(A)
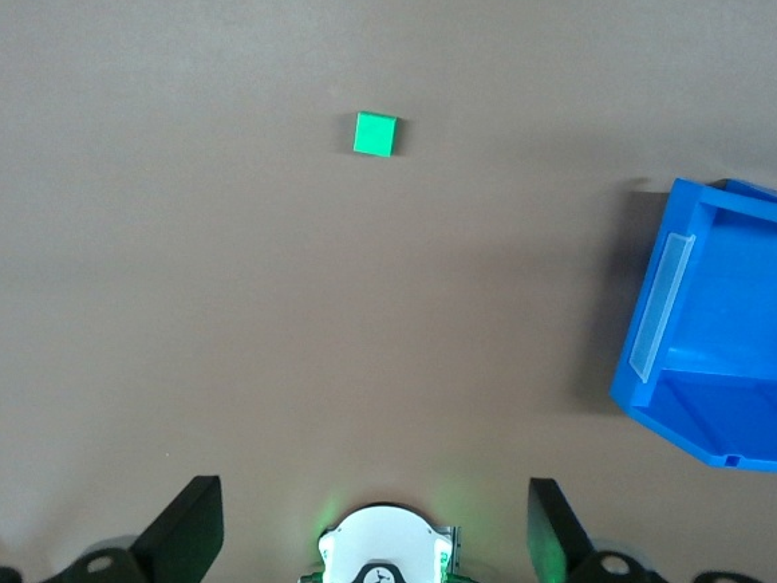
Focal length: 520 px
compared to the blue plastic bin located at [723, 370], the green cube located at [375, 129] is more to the left in this shot.
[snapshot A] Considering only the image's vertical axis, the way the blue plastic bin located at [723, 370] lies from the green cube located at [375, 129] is down.
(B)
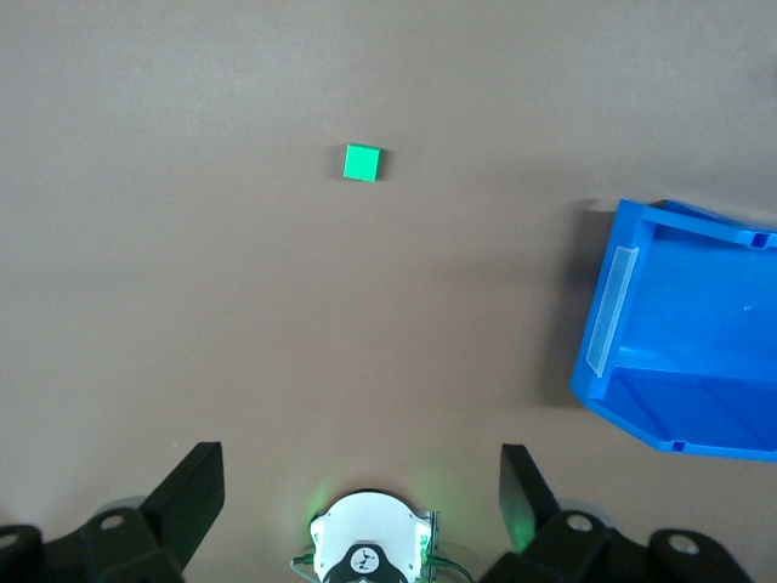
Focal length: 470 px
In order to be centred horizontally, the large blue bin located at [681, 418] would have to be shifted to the left.
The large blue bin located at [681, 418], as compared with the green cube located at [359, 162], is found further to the right in the image.
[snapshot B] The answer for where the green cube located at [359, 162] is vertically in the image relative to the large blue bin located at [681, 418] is up.
